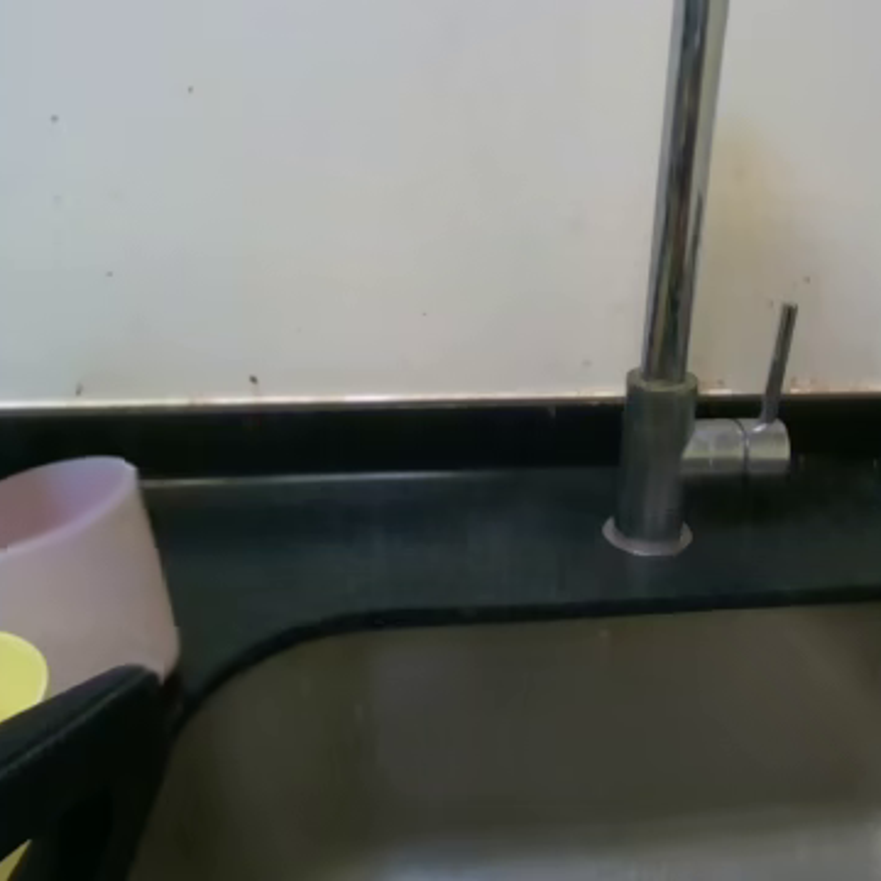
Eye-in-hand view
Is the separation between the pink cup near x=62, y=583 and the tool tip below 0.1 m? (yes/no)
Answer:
No
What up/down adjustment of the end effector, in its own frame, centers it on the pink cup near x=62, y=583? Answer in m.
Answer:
Down by 0.094 m
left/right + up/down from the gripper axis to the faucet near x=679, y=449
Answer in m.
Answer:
Right by 0.059 m; down by 0.117 m
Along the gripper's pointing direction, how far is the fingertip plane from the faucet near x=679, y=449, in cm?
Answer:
28.9 cm
